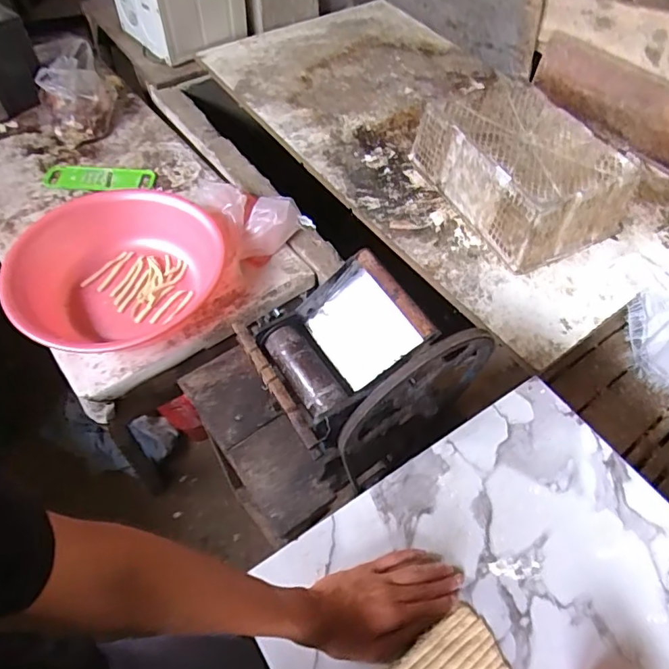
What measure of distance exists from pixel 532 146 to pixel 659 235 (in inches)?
15.26

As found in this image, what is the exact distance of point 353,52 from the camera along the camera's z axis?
167.6 cm

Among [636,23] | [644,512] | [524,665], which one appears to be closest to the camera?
[524,665]

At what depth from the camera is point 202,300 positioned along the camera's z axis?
1.081 m

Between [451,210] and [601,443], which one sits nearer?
[601,443]

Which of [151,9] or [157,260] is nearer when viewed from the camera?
[157,260]

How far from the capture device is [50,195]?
122.0 cm

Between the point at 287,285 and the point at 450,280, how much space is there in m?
0.359

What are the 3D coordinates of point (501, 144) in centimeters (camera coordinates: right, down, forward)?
(38.8, -43.9, 116.0)

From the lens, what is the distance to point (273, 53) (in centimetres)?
160.3

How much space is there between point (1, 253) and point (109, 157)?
1.219 feet

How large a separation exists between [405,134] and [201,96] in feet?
2.022

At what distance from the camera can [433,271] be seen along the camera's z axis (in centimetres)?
112.0

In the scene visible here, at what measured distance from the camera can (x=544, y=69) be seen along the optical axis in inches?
59.52

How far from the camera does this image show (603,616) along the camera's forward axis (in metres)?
0.556

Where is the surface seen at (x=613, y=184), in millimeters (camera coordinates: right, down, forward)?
(608, -328, 1089)

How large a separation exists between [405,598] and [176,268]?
2.744 feet

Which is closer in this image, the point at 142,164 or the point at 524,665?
the point at 524,665

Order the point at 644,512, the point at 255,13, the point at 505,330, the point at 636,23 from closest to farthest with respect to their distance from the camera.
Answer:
1. the point at 644,512
2. the point at 505,330
3. the point at 636,23
4. the point at 255,13

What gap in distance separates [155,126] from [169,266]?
1.724ft

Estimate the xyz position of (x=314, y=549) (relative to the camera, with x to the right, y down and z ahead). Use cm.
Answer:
(-2.3, 24.7, 58.7)

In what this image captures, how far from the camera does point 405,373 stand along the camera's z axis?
592mm

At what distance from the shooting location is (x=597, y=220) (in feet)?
3.842
